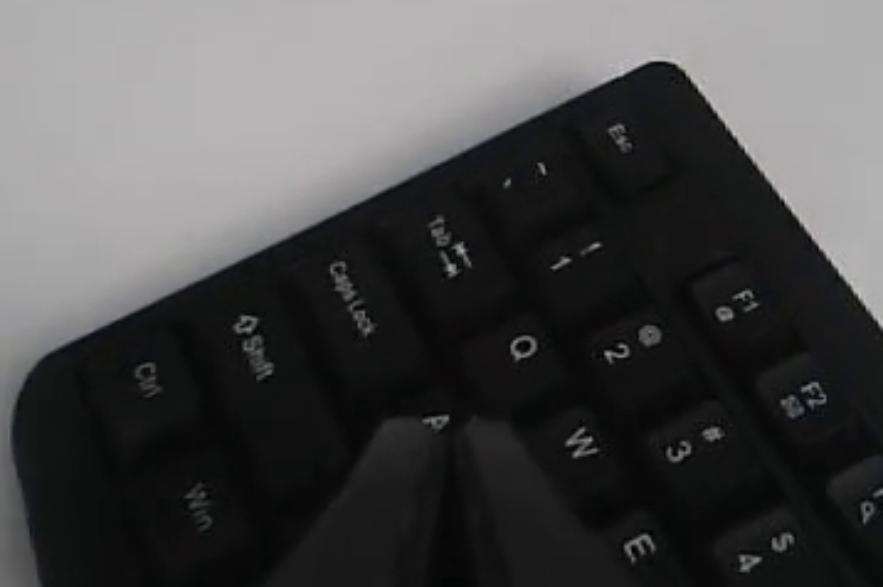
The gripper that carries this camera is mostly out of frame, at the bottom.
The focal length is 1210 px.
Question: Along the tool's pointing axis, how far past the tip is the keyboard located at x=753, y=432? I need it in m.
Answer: 0.071

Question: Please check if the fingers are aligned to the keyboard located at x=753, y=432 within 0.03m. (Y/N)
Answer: N.

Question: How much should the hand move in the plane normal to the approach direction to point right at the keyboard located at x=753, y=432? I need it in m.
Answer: right by 0.051 / down by 0.025

